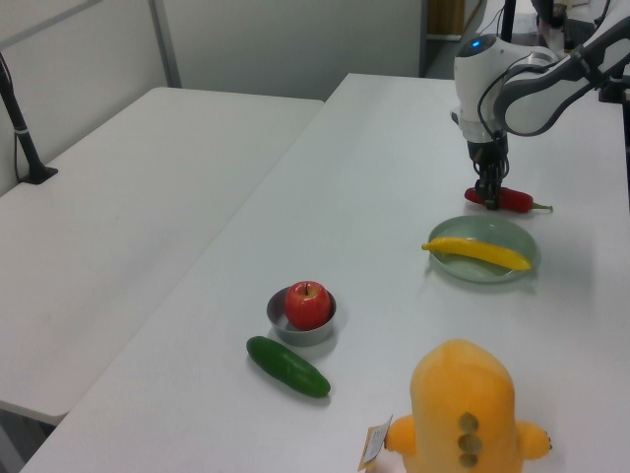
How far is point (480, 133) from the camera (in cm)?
111.5
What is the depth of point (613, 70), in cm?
90.5
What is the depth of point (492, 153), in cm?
114.6
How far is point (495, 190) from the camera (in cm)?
121.4
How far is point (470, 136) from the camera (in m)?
1.13
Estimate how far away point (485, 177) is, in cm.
117.6
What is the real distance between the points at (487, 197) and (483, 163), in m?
0.08
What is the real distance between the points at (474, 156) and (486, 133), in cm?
6.7
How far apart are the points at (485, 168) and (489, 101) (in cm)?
15.0
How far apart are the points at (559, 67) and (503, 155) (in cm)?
25.4
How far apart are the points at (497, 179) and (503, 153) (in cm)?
6.4
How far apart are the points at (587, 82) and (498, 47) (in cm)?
17.1
